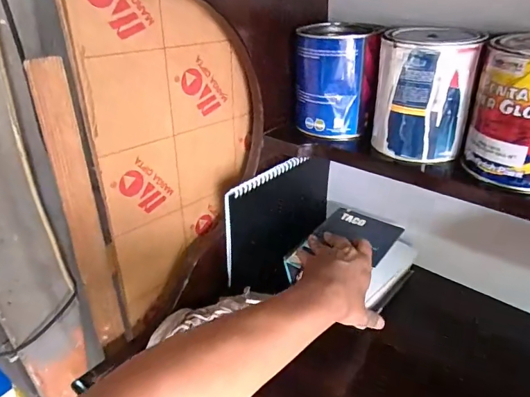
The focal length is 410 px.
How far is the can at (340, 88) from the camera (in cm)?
54.6
